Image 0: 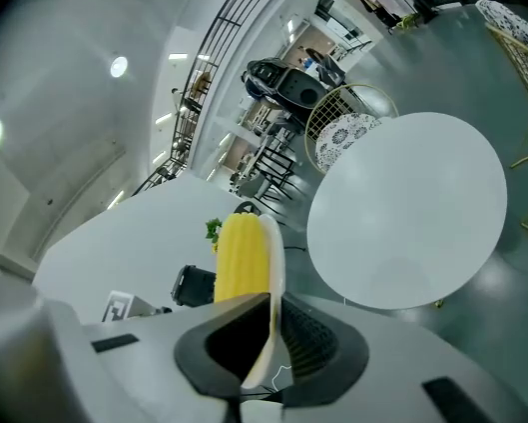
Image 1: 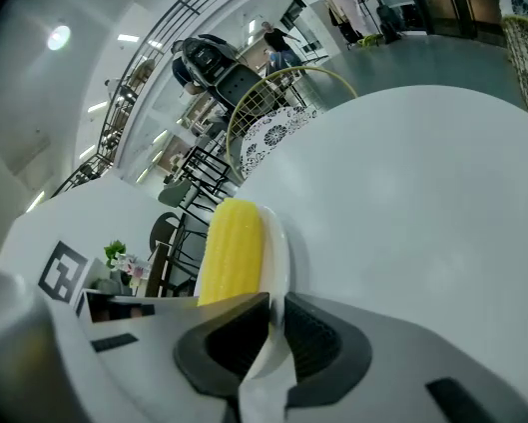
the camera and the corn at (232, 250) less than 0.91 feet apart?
Yes
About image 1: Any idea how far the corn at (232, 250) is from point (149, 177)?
Somewhere around 19 feet.
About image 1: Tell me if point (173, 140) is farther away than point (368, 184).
Yes
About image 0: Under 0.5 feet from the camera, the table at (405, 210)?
No
